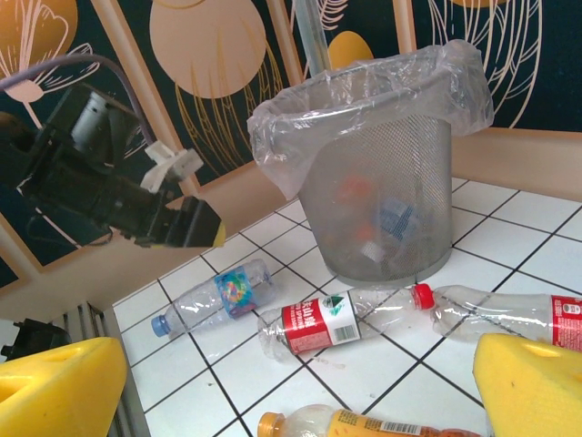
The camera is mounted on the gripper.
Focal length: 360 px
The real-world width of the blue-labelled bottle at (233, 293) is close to 6.9 cm.
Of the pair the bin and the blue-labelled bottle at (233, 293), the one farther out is the blue-labelled bottle.
